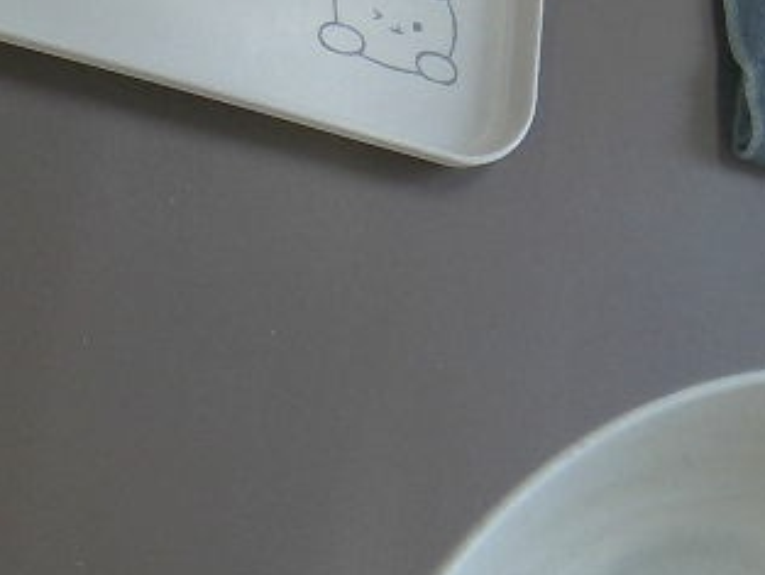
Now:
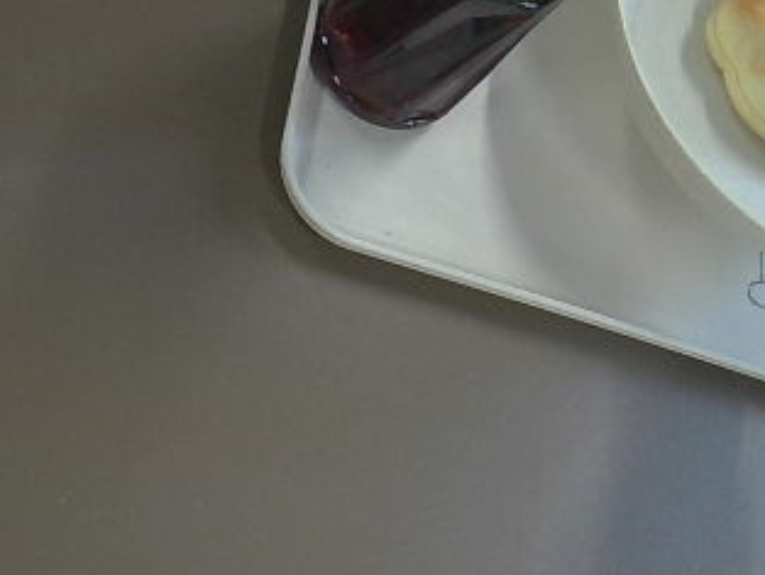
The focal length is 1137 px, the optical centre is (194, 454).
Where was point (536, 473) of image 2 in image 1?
[58, 248]
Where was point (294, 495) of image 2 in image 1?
out of view
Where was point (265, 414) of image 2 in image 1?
out of view
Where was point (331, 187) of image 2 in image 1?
out of view
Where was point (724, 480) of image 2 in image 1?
[294, 249]
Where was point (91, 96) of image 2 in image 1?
out of view
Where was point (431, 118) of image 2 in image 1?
out of view
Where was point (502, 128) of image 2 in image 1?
out of view
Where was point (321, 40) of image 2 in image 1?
out of view
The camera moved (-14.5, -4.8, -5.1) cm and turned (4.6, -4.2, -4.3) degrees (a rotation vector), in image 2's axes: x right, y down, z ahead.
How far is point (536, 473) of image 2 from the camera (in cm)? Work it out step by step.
In image 1: (58, 248)
Lens distortion: small
Without the rotation = (58, 248) rotated by (-4.6, 4.2, 4.3) degrees = (155, 336)
Shift in x = 155 - 536 = -381 px
Pixels from centre = 155 - 194 = -39 px
Depth = (focal length * move right - pixels from centre * move ahead) / shift = (1137 * (-14.5) - (-39) * (-5.1)) / (-381) = (-16486.5 - 198.9) / (-381) = -16685.4 / (-381) = 43.8 cm
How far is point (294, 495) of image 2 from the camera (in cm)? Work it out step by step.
In image 1: out of view, so can't triangulate
Depth ~ 41.1 cm
